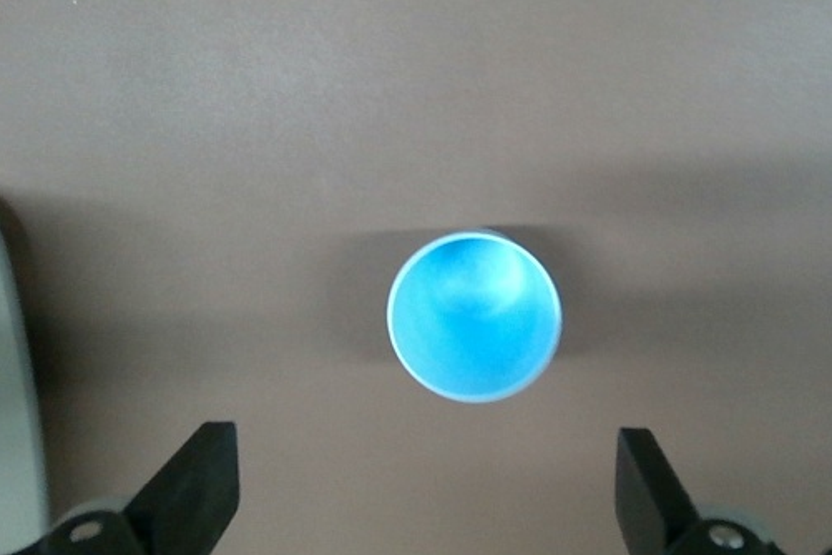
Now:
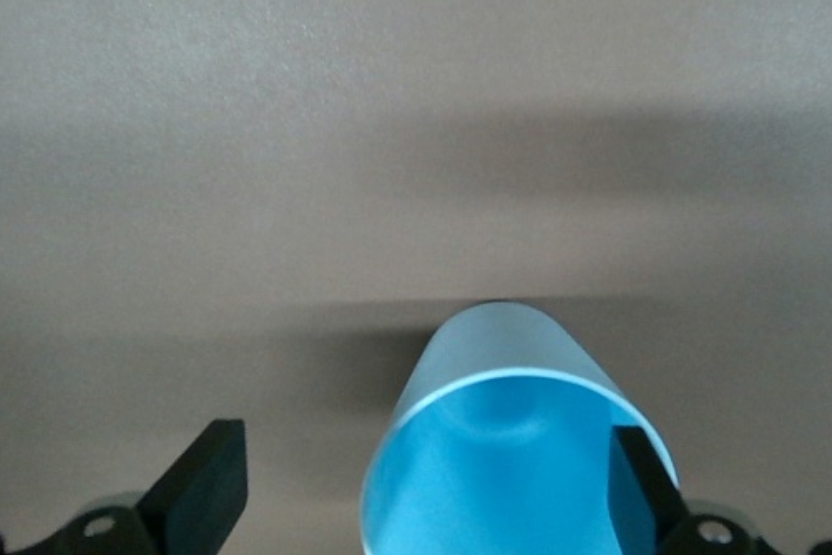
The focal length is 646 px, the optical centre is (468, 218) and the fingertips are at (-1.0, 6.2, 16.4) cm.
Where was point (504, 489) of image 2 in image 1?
[479, 342]
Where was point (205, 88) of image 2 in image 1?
[292, 99]
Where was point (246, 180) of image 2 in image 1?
[317, 155]
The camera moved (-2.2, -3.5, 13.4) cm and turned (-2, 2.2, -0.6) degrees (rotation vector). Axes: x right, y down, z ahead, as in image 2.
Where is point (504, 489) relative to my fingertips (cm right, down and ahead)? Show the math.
In image 1: (479, 342)
Lens distortion: small
With the camera's turn undone = (479, 342) rotated by (2, -2.2, 0.6) degrees = (453, 319)
Parallax in y = 319 - 489 = -170 px
Pixels from centre = 319 - 218 = 101 px
Depth = (focal length * move down - pixels from centre * move ahead) / parallax = (646 * (-3.5) - 101 * 13.4) / (-170) = (-2261 - 1353.4) / (-170) = -3614.4 / (-170) = 21.3 cm
Right of the camera = (x - centre x) * depth / focal length = (504 - 468) * 21.3 / 646 = 1.2 cm
Down from the camera = (y - centre y) * depth / focal length = (489 - 218) * 21.3 / 646 = 8.9 cm
Offset = (right, down, depth) - fingertips = (1.2, 8.9, 21.3) - (-1.0, 6.2, 16.4) = (2.2, 2.7, 4.9) cm
Between the fingers? no
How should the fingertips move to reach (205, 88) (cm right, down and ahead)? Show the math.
In image 1: (292, 99)
Lens distortion: small
With the camera's turn undone = (292, 99) rotated by (2, -2.2, 0.6) degrees = (265, 72)
Parallax in x = 265 - 205 = 60 px
Pixels from centre = 265 - 468 = -203 px
Depth = (focal length * move right - pixels from centre * move ahead) / parallax = (646 * (-2.2) - (-203) * 13.4) / 60 = (-1421.2 - (-2720.2)) / 60 = 1299 / 60 = 21.6 cm
Right of the camera = (x - centre x) * depth / focal length = (205 - 468) * 21.6 / 646 = -8.8 cm
Down from the camera = (y - centre y) * depth / focal length = (88 - 218) * 21.6 / 646 = -4.3 cm
Offset = (right, down, depth) - fingertips = (-8.8, -4.3, 21.6) - (-1.0, 6.2, 16.4) = (-7.8, -10.5, 5.2) cm
Between the fingers? no
